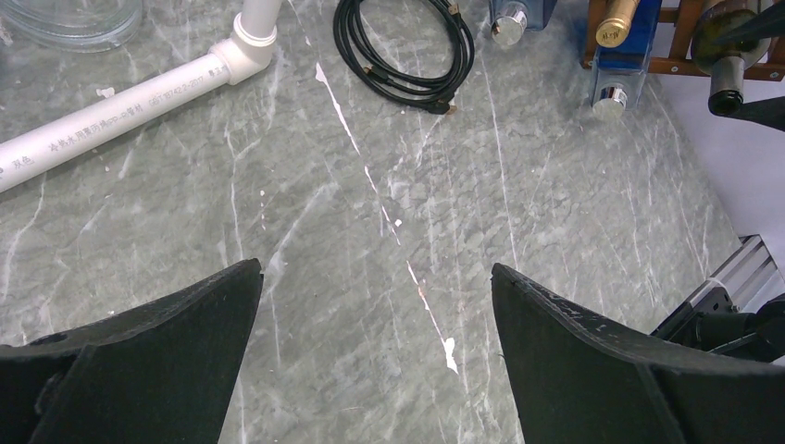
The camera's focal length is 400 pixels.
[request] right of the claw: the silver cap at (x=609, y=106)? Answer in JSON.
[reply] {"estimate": true}
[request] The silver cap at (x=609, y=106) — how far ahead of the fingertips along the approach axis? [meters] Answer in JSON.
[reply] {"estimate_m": 0.318}
